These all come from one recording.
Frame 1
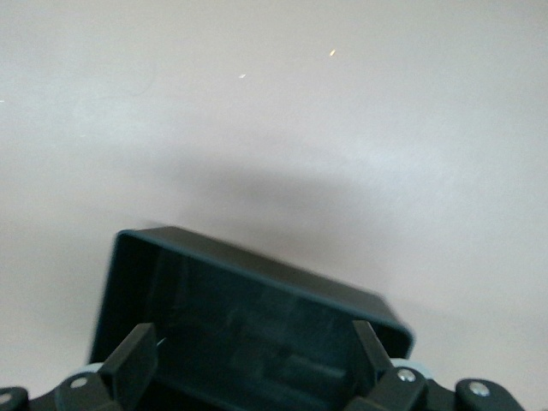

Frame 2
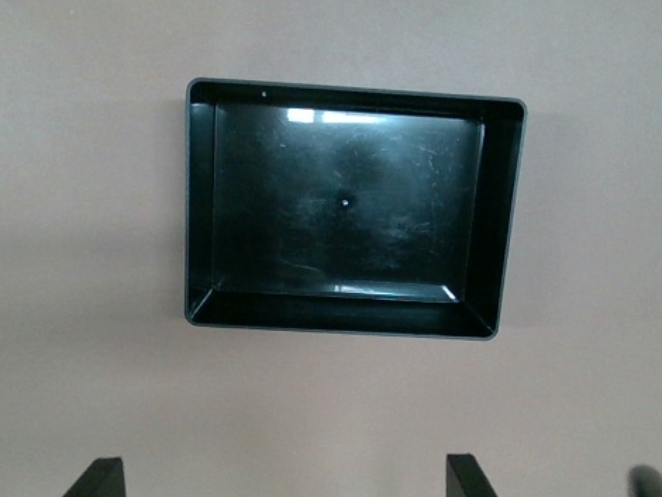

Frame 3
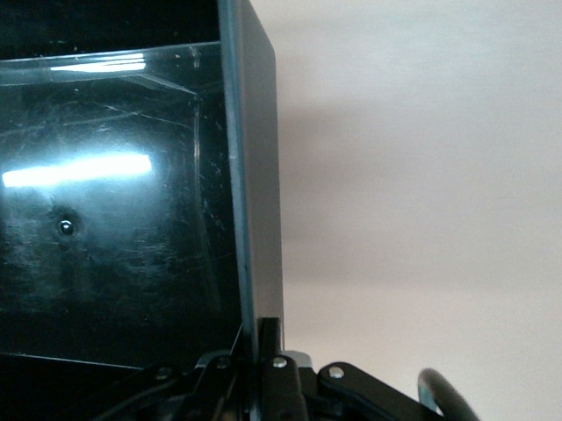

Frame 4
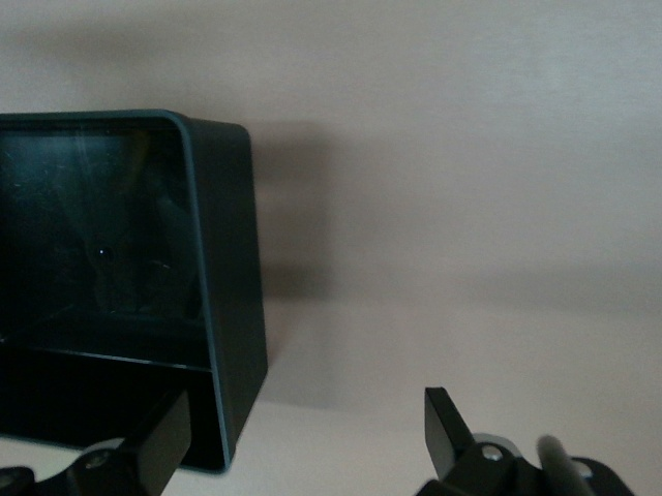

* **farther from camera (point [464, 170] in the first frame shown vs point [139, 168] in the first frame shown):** Point [139, 168] in the first frame shown
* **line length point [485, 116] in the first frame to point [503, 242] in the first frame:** 151 mm
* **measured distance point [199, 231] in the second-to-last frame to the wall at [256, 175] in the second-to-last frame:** 107 mm
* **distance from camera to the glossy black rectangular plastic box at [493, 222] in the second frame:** 593 mm
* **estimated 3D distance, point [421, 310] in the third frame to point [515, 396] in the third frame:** 163 mm
